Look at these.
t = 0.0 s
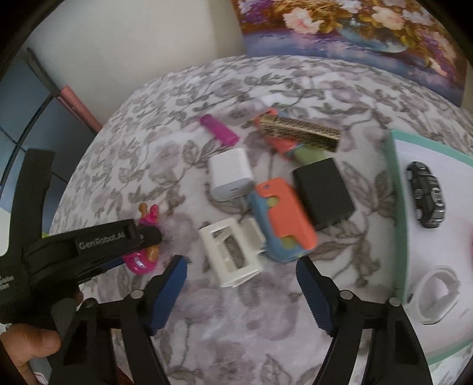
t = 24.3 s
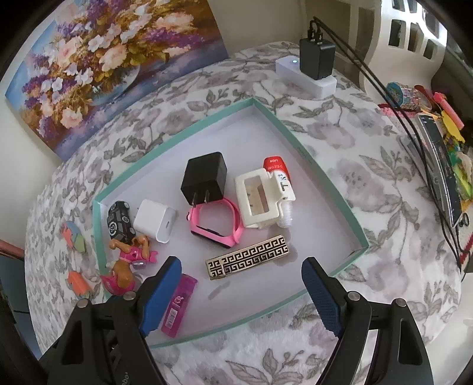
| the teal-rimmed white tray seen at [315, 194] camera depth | 7.3 inches |
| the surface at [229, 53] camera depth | 13.3 inches |
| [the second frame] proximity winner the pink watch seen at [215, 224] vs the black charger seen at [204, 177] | The black charger |
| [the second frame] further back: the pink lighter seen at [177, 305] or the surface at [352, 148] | The surface at [352, 148] |
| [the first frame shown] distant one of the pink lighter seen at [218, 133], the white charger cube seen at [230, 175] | The pink lighter |
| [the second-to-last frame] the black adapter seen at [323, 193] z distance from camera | 5.3 inches |
